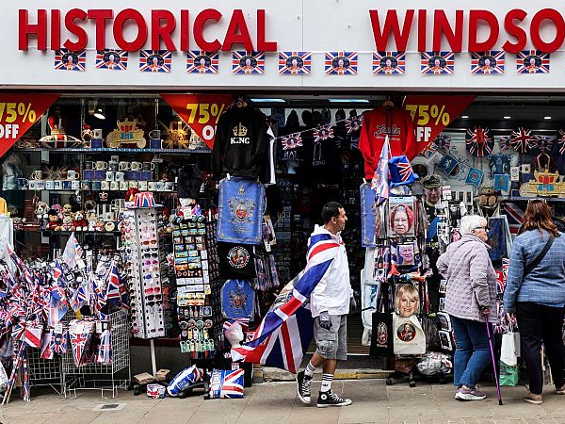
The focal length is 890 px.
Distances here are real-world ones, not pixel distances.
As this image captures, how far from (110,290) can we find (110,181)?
171 centimetres

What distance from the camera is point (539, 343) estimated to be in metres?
7.49

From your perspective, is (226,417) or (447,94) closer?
(226,417)

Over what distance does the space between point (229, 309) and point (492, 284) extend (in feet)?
9.26

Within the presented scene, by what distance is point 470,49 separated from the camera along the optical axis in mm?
9030

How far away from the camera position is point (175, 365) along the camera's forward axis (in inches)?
373

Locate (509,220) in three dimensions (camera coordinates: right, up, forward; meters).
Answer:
(2.53, -0.10, 9.83)

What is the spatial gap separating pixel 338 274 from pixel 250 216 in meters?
1.79

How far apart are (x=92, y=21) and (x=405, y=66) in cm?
326

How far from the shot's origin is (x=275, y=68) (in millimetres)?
9206

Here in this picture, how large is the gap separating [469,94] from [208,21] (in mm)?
2866

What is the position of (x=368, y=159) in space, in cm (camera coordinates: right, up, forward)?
(92, 56, 948)

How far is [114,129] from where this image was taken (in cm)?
1008

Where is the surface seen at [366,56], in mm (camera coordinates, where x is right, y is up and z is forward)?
(867, 1604, 9144)

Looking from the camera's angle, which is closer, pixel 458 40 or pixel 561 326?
pixel 561 326

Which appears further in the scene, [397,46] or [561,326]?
[397,46]

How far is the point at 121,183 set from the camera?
33.1 ft

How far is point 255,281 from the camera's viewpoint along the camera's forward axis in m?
9.41

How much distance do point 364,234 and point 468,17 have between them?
249cm

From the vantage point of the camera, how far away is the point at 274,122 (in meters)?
9.86

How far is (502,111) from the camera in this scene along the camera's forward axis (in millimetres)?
9829
